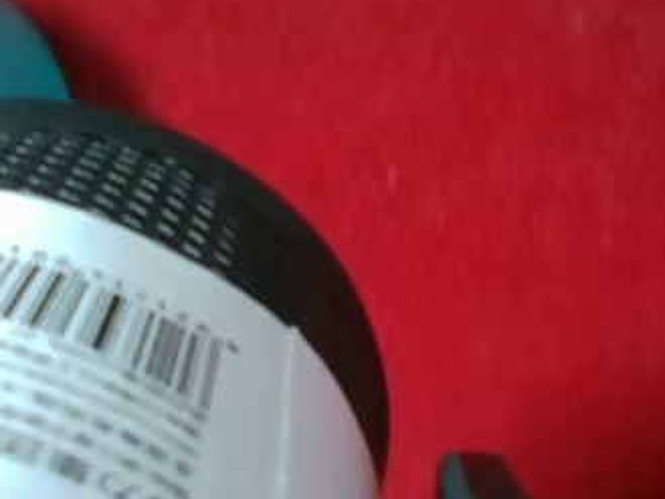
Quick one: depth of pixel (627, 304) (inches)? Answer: 10.8 inches
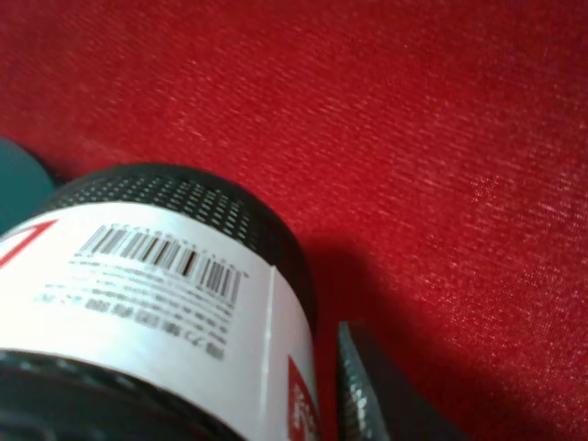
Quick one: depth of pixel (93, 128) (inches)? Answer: 8.4 inches
